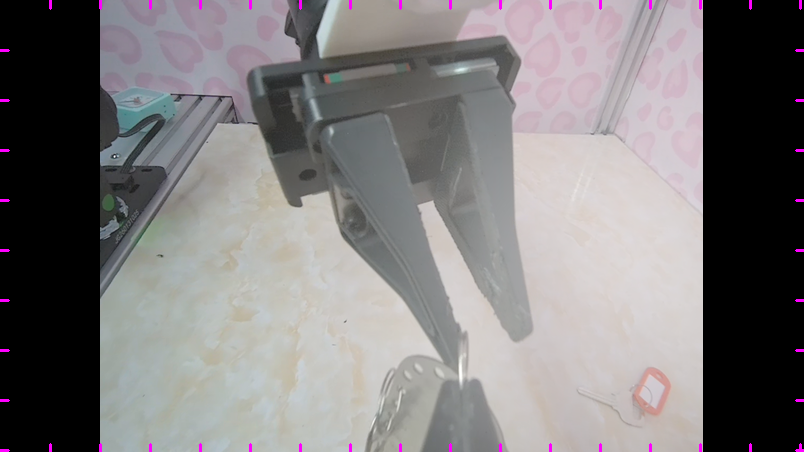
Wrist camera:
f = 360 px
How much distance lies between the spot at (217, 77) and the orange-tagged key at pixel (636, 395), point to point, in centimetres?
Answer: About 71.2 cm, straight-line.
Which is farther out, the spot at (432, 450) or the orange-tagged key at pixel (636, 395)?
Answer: The orange-tagged key at pixel (636, 395), I'd say.
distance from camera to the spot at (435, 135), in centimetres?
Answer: Its depth is about 13.8 cm.
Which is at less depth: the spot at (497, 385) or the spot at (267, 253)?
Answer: Closer: the spot at (497, 385)
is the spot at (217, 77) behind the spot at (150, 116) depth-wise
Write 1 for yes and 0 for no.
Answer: 1
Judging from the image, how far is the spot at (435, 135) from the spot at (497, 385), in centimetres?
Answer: About 22.8 cm.
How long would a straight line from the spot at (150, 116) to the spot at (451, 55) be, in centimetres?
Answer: Best guess: 55.1 cm.
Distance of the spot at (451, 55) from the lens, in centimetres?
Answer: Its depth is about 13.4 cm.
